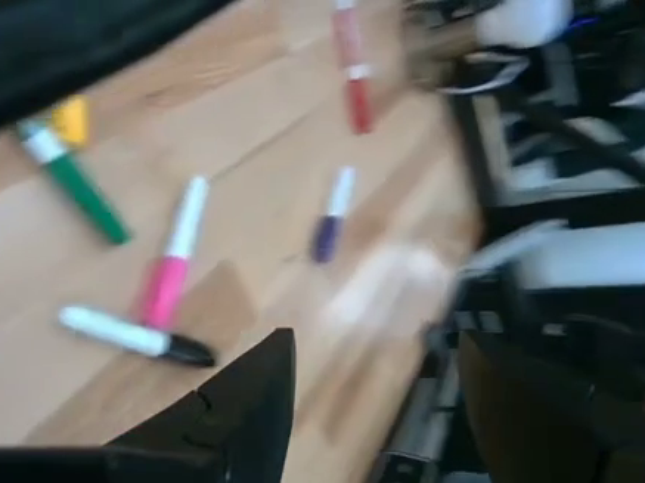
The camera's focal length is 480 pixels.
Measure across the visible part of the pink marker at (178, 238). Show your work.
Physical span ~ 8.7 cm
Endpoints: (154, 326), (196, 175)
Span in the image = sqrt((196 - 154)**2 + (326 - 175)**2) = 157 px
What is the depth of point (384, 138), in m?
0.464
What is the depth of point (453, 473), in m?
0.408
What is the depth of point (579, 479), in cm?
6.4
